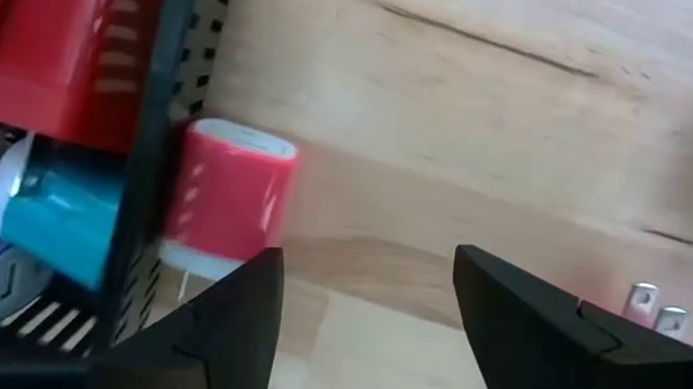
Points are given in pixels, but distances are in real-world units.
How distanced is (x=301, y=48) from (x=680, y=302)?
0.432 ft

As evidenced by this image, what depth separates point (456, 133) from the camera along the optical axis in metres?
0.122

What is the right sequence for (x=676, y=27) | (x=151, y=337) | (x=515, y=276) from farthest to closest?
(x=676, y=27), (x=515, y=276), (x=151, y=337)

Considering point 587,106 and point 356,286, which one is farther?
point 356,286

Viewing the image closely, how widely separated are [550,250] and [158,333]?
0.108m

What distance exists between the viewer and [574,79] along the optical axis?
115 mm

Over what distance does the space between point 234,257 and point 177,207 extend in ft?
0.063

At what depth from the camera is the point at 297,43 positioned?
4.72 inches

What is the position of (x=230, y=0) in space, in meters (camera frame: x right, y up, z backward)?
(-0.032, 0.053, -0.118)

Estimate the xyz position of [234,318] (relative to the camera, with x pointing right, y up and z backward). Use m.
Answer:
(-0.018, -0.020, -0.071)

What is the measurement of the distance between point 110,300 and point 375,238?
0.072m

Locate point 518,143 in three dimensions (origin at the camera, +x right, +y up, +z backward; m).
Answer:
(0.047, 0.014, -0.121)

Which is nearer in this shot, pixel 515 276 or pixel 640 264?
pixel 515 276

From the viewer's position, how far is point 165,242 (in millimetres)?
111

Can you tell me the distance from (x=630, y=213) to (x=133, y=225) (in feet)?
0.422

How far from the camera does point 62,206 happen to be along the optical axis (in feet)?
0.333

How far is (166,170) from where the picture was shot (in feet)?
0.328

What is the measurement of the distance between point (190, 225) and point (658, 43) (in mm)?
127

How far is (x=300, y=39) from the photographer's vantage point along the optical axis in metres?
0.120

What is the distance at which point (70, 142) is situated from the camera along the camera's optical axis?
0.342 ft

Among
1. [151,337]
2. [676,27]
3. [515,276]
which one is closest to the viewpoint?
[151,337]

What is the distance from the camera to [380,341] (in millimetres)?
141

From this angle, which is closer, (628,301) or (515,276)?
(515,276)
